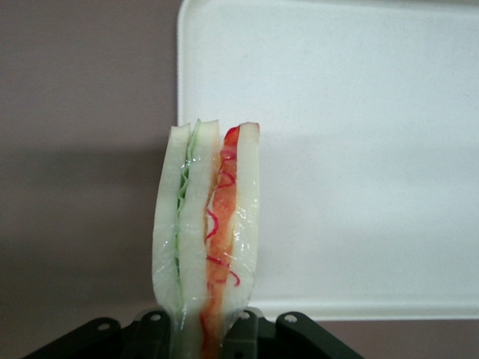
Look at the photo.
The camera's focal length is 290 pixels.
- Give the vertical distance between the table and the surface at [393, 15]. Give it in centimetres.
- 0.0 centimeters
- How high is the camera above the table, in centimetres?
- 23.1 centimeters
